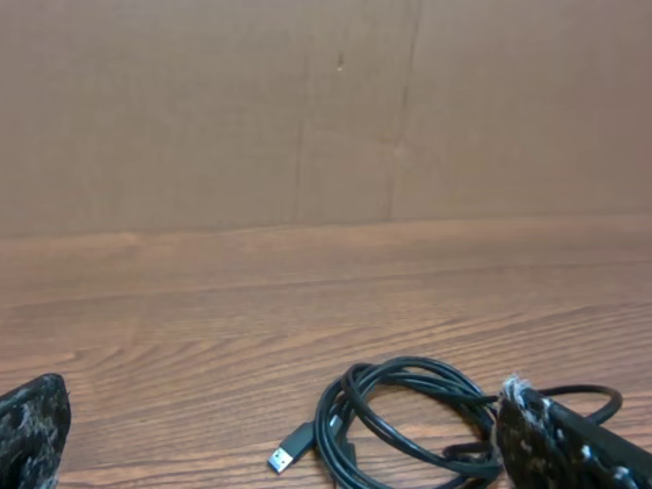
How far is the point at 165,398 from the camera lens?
329 millimetres

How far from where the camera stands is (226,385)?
0.35m

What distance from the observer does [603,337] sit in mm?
453

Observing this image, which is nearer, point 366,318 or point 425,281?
point 366,318

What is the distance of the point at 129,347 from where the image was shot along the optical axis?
1.234ft

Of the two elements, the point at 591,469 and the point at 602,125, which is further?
the point at 602,125

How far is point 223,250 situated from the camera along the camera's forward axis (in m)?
0.56

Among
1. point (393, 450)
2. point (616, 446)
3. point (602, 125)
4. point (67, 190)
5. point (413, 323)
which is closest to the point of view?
point (616, 446)

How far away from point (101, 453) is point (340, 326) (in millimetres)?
230

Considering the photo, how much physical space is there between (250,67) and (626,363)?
0.50 metres

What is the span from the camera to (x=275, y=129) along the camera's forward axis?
579 mm

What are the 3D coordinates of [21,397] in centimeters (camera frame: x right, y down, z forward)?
(-5.5, 2.8, 7.5)

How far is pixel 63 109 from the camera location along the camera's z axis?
493 mm

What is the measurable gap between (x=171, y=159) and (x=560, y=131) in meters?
0.58

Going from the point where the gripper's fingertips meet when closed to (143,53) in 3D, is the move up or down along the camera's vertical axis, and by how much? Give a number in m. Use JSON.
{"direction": "up", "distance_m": 0.257}

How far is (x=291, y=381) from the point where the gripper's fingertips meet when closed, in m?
0.28

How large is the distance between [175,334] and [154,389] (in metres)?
0.07

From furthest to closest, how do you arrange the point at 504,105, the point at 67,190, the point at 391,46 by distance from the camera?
the point at 504,105 → the point at 391,46 → the point at 67,190

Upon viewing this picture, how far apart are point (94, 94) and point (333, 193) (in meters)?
0.33

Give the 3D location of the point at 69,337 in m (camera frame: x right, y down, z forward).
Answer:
(-0.232, 0.084, 0.379)

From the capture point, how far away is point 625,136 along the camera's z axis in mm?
741

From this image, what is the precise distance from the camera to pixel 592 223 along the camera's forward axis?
0.73 m

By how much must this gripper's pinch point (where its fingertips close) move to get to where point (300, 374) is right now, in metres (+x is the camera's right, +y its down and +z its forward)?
(-0.012, 0.074, 0.273)

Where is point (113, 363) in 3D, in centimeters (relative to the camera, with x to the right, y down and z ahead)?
(-17.9, 10.0, 35.7)

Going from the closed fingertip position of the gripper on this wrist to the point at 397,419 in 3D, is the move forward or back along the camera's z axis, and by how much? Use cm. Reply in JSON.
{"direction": "forward", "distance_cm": 24.0}

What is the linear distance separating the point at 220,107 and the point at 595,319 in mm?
487
